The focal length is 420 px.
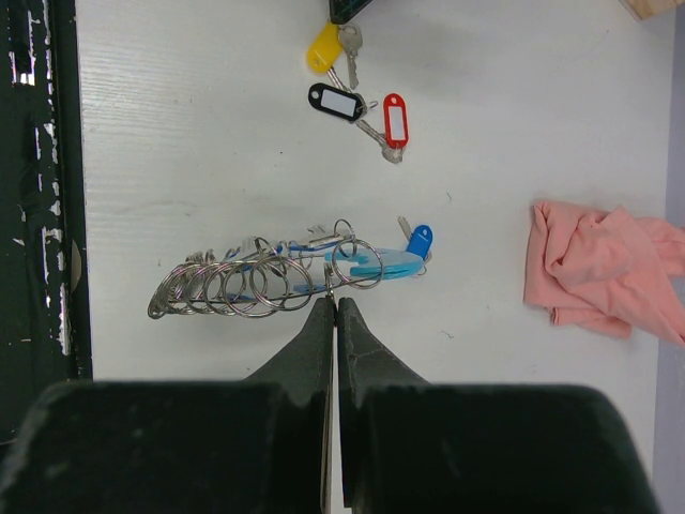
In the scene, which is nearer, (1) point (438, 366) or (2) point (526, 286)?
(1) point (438, 366)

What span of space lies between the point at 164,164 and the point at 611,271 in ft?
1.442

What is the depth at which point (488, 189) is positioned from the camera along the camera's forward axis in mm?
426

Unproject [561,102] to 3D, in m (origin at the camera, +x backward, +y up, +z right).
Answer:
(-0.469, 0.177, 0.248)

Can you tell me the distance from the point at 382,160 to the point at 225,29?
6.28 inches

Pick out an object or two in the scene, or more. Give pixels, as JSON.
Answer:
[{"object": "keyring", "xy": [262, 281]}]

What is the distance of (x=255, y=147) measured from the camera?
318 millimetres

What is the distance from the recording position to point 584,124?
48.9cm

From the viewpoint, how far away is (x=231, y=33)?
1.001ft

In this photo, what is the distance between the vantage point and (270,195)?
12.82 inches

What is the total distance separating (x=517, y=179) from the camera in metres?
0.444

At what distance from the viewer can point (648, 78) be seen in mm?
540

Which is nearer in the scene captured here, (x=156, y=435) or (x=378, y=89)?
(x=156, y=435)

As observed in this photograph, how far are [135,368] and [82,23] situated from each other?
23.0cm

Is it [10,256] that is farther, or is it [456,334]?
[456,334]

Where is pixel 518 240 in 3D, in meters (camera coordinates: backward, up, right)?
(-0.451, 0.019, 0.191)

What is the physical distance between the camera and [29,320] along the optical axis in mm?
259

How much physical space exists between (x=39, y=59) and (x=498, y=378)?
1.564ft
